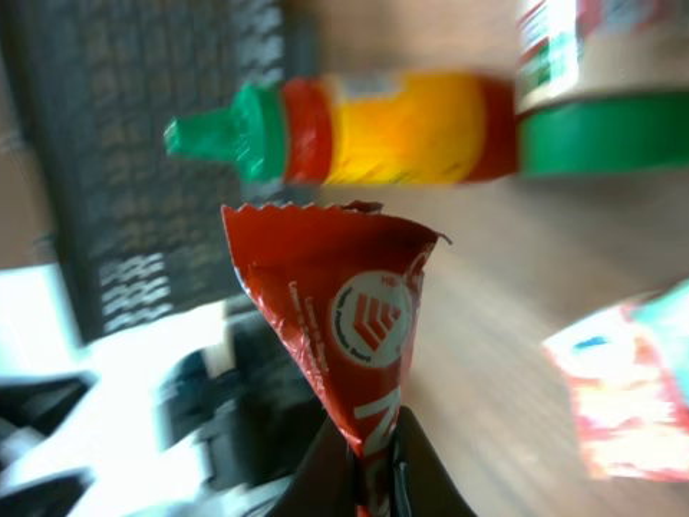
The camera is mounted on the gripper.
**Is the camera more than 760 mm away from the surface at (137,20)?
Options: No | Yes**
No

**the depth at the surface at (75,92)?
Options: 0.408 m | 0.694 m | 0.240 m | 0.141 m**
0.408 m

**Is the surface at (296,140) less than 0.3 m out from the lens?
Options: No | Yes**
Yes

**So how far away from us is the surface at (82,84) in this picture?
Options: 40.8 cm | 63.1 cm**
40.8 cm

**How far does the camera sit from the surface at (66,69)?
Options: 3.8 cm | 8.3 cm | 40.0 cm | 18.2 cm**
40.0 cm

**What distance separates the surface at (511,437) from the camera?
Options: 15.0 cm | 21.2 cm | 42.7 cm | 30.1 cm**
30.1 cm

